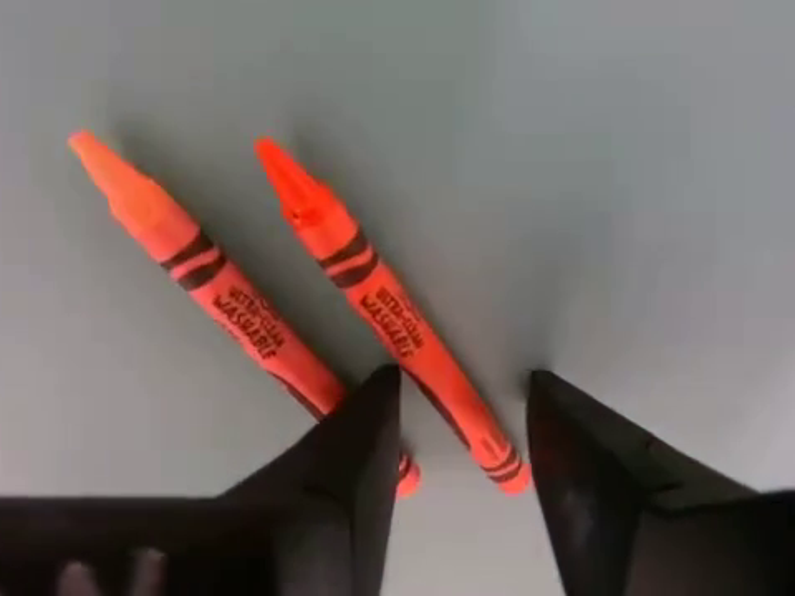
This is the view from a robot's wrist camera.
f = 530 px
Per the wrist feed, pointing the jaws at the orange-red crayon located at 330,234 needs a move up.
The lateral correction needed for the orange-red crayon located at 330,234 is to the left.
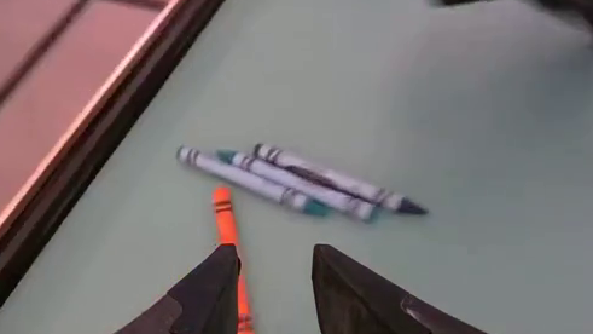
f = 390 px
The lateral correction needed for the orange crayon located at 224,205 is to the left.
